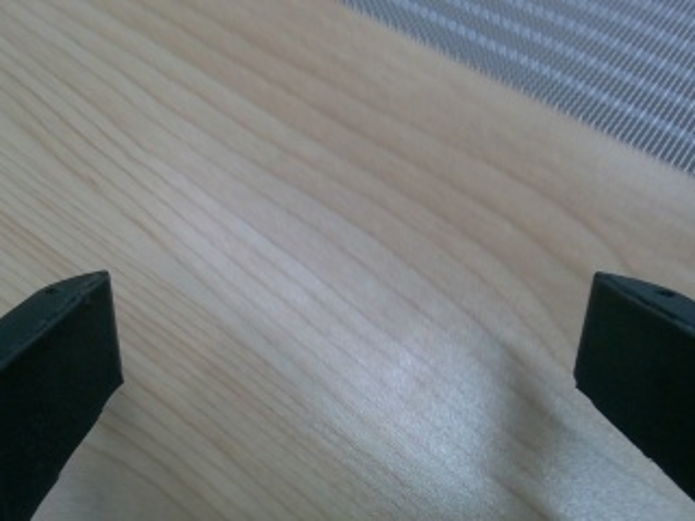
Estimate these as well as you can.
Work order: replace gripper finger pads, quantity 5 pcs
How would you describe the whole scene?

A pale wooden-looking surface with flowing grain lines fills most of the view, with a soft shine of light near the lower middle. A grey woven material with lighter stripes covers the upper right corner. Two black gripper fingers reach in from the left and right edges, with nothing held between them.

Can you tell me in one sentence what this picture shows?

It shows a light wood-grain surface seen between two dark gripper fingers, with part of a grey woven mat in the upper right corner.

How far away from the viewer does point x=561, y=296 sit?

12.3 centimetres.

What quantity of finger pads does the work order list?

5 pcs

